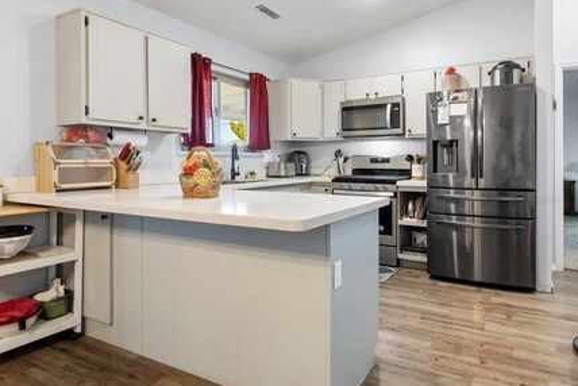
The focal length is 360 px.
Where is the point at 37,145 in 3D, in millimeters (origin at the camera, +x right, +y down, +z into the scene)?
(-1640, -330, 2556)

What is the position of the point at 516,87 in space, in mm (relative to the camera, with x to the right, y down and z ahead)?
(1955, -911, 2893)

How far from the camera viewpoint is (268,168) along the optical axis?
4647 millimetres

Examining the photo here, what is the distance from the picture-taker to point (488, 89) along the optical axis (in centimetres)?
300

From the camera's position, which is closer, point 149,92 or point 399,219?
point 149,92

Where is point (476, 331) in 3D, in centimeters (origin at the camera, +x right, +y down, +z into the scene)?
(123, 90, 235)

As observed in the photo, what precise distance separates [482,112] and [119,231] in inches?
117

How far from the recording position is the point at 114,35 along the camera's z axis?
264 cm

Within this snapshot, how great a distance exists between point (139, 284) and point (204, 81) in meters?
2.14

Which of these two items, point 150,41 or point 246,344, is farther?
point 150,41

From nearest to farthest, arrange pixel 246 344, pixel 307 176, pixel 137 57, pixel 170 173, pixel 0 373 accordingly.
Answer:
pixel 246 344 < pixel 0 373 < pixel 137 57 < pixel 170 173 < pixel 307 176

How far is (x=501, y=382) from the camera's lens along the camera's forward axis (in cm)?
181

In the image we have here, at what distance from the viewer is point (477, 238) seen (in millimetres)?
3146

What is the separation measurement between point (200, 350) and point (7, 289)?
1500 mm

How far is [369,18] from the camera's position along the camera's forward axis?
157 inches

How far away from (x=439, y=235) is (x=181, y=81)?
269 centimetres

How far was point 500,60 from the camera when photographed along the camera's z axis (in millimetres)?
3603

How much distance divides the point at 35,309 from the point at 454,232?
315 centimetres

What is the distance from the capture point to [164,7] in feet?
10.7

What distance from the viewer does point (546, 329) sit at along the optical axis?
91.2 inches

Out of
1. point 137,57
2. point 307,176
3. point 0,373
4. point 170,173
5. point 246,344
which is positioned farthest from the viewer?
point 307,176

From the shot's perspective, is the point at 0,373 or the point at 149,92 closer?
the point at 0,373

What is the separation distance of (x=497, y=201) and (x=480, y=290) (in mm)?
791
